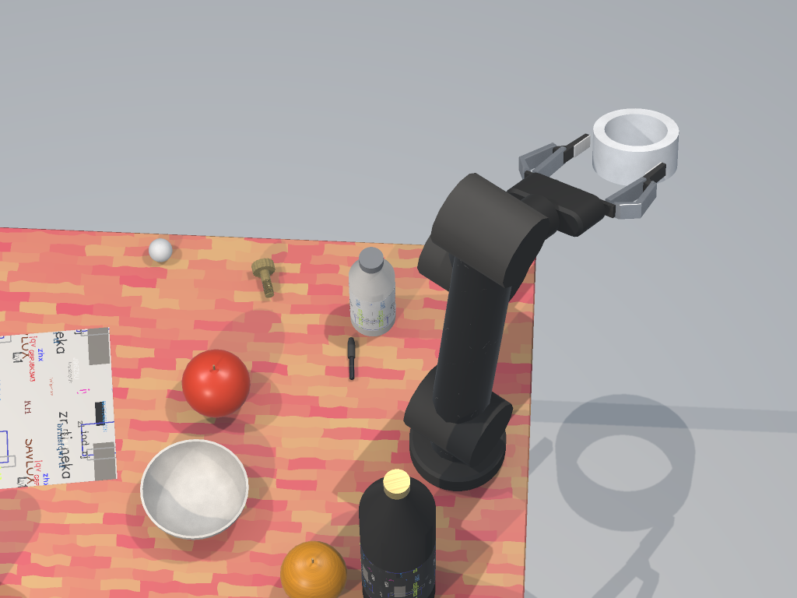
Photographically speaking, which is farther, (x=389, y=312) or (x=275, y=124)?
(x=275, y=124)

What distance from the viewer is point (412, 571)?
358.2 cm

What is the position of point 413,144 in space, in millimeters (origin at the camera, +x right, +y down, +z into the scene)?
(23, -235, 4728)

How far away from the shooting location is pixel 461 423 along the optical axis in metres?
3.687

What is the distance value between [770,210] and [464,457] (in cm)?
112.6

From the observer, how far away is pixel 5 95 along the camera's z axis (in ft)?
15.662

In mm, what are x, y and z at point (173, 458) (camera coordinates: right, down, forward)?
(-275, 194, 3794)

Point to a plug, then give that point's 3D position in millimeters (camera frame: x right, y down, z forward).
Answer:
(351,357), at (-59, 72, 3873)

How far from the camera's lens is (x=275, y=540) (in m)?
3.765

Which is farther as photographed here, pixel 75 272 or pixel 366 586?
pixel 75 272

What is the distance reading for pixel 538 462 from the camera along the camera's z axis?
14.691 feet

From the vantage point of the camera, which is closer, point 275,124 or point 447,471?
point 447,471

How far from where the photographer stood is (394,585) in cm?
361.1

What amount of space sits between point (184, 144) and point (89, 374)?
0.921 meters

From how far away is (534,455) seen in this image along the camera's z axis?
176.49 inches

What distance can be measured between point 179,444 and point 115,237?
1.068 ft

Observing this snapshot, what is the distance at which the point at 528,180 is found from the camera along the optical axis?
143.92 inches

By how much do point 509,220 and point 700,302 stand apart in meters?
1.264
